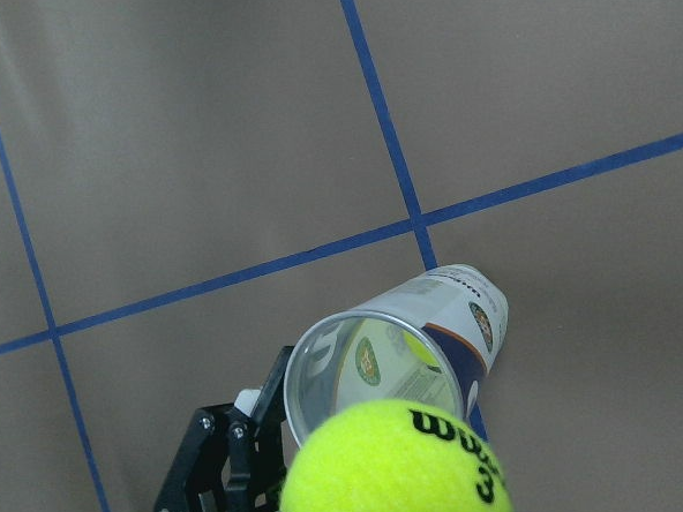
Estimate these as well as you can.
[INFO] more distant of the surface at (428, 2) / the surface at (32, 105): The surface at (32, 105)
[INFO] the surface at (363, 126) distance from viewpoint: 0.417 m
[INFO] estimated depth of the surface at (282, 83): 0.437 m
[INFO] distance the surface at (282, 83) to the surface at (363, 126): 0.080 m
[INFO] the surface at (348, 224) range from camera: 0.429 m
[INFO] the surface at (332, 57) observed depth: 0.420 m
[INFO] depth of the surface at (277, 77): 0.438 m
